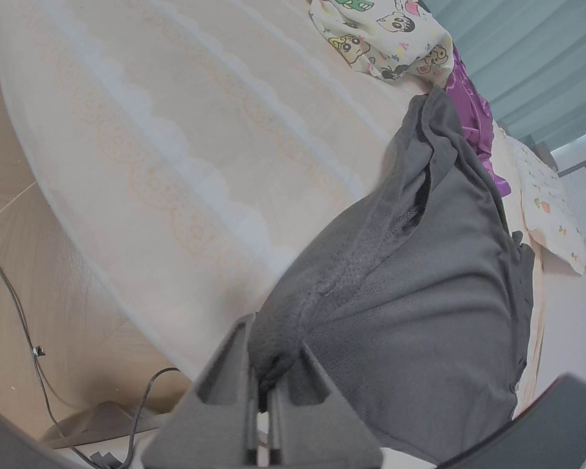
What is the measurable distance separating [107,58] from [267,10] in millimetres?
176

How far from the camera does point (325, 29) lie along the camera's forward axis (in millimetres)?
186

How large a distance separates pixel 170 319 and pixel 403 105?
30.4 centimetres

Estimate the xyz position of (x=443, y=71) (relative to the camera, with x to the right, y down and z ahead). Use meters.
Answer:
(0.239, -0.234, 0.247)

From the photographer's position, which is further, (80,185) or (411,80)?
(411,80)

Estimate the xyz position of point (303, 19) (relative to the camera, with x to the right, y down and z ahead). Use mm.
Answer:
(21, -243, 182)

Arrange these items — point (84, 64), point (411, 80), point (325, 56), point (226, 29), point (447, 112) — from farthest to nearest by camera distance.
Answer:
point (411, 80) → point (447, 112) → point (325, 56) → point (226, 29) → point (84, 64)

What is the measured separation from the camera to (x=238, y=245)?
0.100 m

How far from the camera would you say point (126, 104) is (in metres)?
0.079

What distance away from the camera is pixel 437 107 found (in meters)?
0.228

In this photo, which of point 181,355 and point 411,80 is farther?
point 411,80

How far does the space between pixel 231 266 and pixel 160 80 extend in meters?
0.109

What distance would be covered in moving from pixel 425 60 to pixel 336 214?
0.307 meters

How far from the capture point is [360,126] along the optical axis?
171 millimetres

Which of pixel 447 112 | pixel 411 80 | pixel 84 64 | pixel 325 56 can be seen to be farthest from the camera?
pixel 411 80

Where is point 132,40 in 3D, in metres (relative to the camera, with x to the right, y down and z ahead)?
(-0.098, -0.121, 0.082)

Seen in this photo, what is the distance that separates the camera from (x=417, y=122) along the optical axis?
0.680 feet

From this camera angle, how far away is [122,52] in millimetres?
78

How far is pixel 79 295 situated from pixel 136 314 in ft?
1.529

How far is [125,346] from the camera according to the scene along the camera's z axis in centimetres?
36.4

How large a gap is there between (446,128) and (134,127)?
12.73 inches

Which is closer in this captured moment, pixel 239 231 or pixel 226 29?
pixel 239 231

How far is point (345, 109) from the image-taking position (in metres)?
0.167
